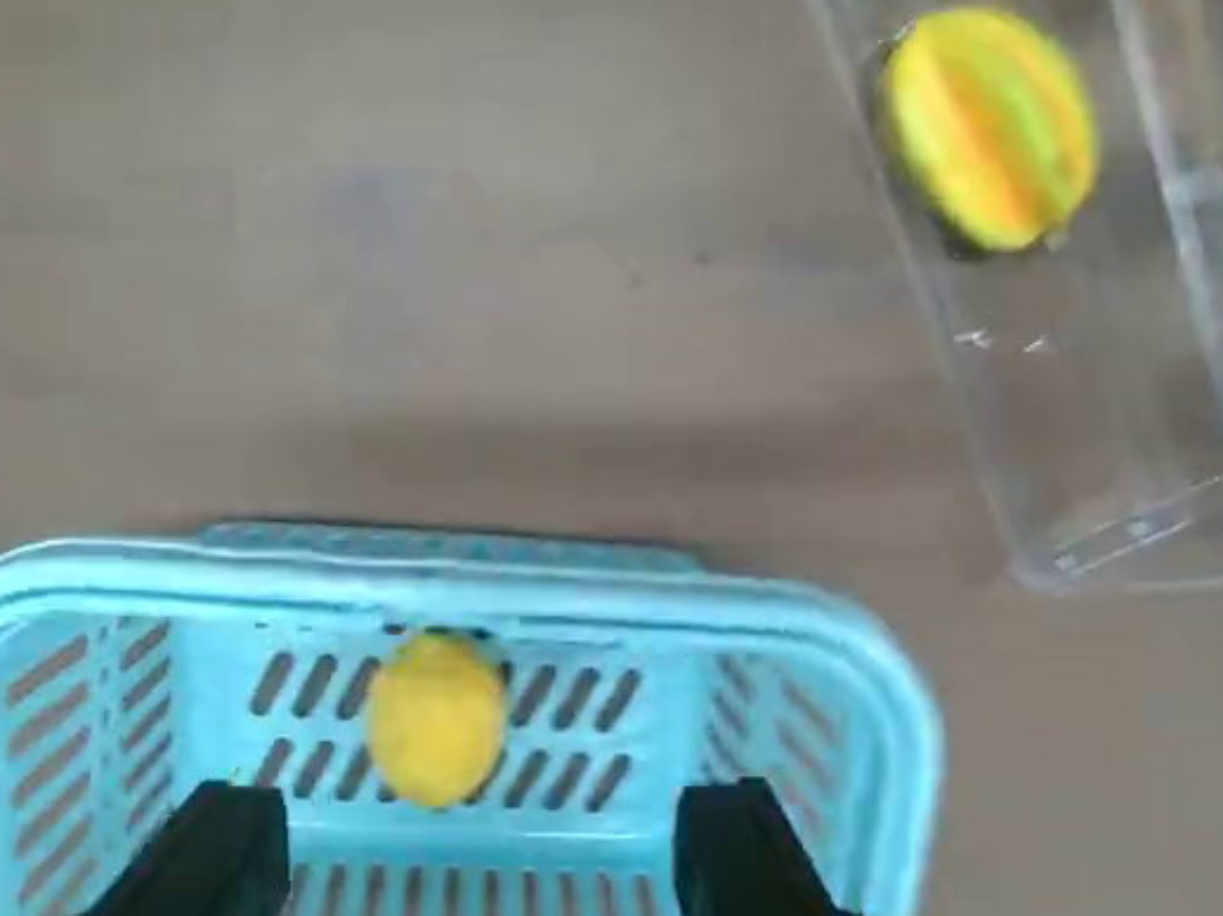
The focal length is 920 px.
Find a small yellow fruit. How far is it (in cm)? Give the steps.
Position in the image: (435, 718)
Edge pixels: (364, 718), (506, 718)
Size in the image = 506 − 364 = 142 px
Real size ≈ 6.5 cm
Distance = focal length × real size ÷ size in the image = 920 × 6.5 ÷ 142 = 42.1 cm
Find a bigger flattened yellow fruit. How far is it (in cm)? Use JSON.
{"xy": [990, 123], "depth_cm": 35.9}
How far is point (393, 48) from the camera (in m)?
0.397
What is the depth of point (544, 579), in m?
0.273
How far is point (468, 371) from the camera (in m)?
0.430
